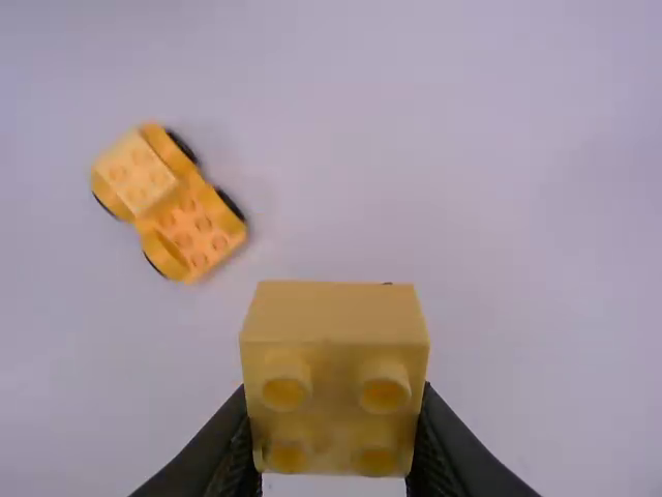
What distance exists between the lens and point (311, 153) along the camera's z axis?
0.271m

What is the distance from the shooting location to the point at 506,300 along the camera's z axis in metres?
0.279

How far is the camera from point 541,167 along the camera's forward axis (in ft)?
0.922

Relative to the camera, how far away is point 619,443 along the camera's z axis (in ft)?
0.928

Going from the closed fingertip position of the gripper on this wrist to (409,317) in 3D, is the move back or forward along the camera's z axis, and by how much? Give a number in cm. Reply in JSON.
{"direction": "back", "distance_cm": 2.3}

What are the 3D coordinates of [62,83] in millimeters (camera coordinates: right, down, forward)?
(-176, -111, 262)

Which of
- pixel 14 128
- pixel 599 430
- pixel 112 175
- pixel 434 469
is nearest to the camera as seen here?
pixel 434 469

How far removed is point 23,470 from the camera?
25.9 cm

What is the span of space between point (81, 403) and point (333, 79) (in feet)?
0.888

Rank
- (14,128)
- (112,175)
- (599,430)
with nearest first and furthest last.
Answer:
(112,175), (14,128), (599,430)

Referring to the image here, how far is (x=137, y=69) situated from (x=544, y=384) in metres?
0.349

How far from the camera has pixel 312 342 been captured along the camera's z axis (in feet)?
0.219

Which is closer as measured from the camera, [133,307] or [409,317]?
[409,317]

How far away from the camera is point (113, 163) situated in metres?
0.228

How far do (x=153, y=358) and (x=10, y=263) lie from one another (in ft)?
0.362

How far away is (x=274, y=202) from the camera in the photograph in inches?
10.61

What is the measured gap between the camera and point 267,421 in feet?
0.247

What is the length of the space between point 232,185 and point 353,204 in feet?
0.266

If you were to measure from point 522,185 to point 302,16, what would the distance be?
190 millimetres

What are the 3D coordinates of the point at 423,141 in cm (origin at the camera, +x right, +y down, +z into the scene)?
(6.2, -7.6, 27.6)

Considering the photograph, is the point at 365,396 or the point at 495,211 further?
the point at 495,211

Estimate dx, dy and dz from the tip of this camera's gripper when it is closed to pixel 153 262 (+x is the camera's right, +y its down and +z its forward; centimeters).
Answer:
(-10.4, -3.0, 13.9)

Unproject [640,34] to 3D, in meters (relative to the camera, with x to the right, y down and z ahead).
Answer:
(0.220, -0.156, 0.287)

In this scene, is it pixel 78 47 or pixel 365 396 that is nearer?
pixel 365 396

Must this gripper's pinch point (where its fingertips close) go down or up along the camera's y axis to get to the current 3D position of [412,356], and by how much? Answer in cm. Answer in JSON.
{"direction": "up", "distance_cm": 1.7}

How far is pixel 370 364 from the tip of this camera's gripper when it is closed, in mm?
31

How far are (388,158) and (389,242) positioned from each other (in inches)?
2.23
